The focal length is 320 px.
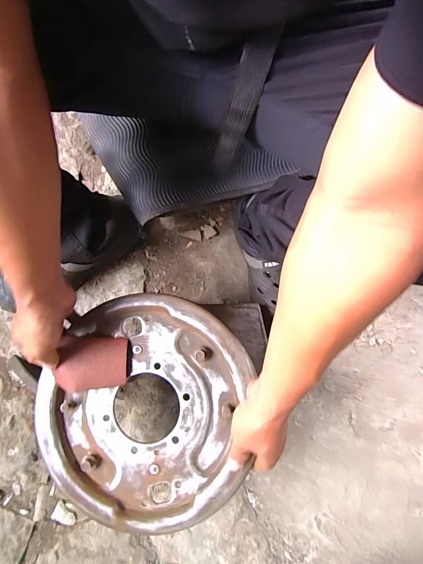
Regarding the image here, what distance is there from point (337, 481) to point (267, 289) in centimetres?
35.3

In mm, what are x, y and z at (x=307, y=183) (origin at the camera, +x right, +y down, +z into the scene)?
(126, -129, 416)

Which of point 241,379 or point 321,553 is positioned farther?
point 321,553

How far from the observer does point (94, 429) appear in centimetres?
42.8

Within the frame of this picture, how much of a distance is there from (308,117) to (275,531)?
606 millimetres

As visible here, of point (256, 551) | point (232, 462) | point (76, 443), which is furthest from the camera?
point (256, 551)

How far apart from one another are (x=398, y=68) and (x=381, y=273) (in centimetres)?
11.5

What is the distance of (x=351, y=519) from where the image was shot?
525 millimetres

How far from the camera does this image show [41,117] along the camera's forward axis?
26.2 cm

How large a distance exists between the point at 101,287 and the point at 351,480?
0.555 m

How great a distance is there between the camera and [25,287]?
0.328 meters

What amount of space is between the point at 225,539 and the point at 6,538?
1.167ft

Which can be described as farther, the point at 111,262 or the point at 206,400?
the point at 111,262

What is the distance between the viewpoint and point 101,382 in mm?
421

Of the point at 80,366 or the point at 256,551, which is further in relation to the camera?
the point at 256,551

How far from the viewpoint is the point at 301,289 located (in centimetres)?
25.1

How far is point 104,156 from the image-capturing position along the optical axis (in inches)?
19.88

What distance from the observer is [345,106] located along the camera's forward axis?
204 mm

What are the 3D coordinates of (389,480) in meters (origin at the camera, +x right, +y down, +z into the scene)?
(0.303, 0.338, 0.537)

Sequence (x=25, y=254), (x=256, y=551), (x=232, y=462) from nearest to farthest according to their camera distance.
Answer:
(x=25, y=254)
(x=232, y=462)
(x=256, y=551)

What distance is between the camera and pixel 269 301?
530 mm

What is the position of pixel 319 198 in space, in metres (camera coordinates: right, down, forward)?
(0.076, -0.059, 0.223)

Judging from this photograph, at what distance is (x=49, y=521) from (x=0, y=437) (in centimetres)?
16.2
